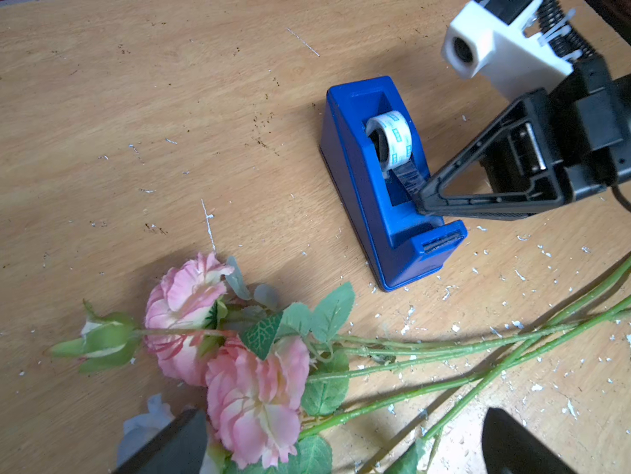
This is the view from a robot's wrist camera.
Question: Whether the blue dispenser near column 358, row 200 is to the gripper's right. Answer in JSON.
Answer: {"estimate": true}

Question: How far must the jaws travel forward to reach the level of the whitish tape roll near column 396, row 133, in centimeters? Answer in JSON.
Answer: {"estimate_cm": 16}

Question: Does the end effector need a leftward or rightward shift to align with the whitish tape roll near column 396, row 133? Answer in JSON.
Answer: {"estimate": "right"}

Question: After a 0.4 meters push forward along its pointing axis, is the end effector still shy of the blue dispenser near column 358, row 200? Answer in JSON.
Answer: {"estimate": false}

